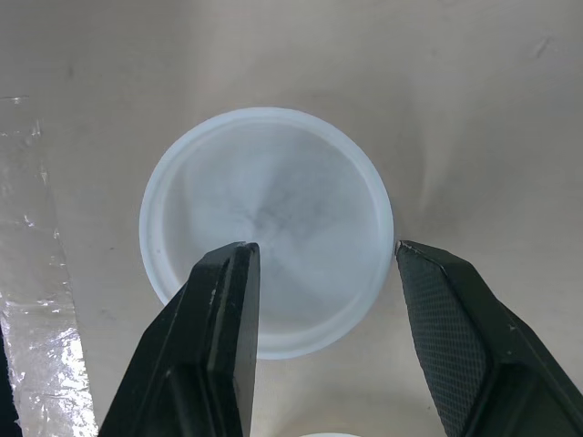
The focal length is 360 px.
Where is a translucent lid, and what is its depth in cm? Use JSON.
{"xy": [263, 228], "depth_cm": 10.8}
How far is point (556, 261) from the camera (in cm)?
10.0
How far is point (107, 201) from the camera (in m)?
0.106
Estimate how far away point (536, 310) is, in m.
0.103
